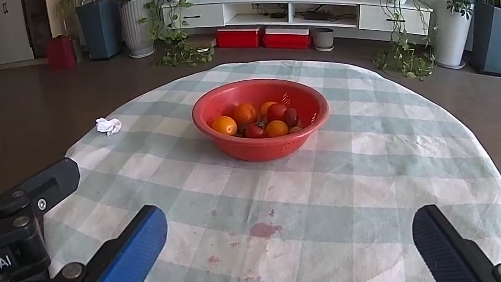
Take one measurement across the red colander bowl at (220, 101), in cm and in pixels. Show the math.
Physical size ≈ 17.9 cm
Edges: (193, 120), (325, 120)
Size in pixels = 325 − 193 = 132 px
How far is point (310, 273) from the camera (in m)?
0.26
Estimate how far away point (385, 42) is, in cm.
241.3
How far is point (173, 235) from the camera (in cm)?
29.9
